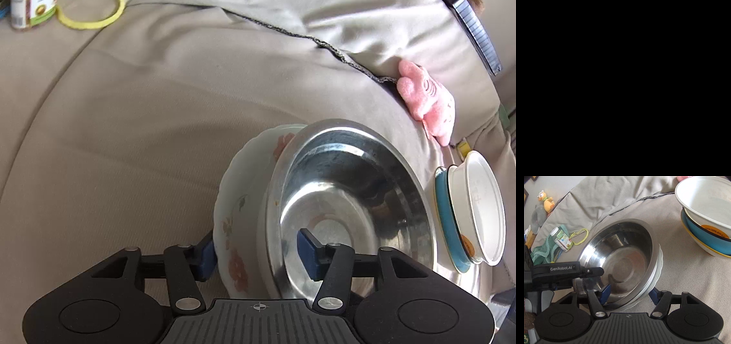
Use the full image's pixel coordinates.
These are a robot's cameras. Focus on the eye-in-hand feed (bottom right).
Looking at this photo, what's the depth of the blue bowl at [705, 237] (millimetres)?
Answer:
Approx. 91 mm.
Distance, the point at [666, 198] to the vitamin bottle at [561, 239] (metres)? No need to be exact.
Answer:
Approx. 0.55 m.
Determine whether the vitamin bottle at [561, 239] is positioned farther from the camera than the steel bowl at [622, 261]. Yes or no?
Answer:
Yes.
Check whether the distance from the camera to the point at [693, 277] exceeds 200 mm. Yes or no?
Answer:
No.
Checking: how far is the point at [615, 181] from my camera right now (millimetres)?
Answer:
Approx. 342 mm.
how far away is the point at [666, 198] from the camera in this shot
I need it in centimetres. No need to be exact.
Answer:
Approx. 31 cm.
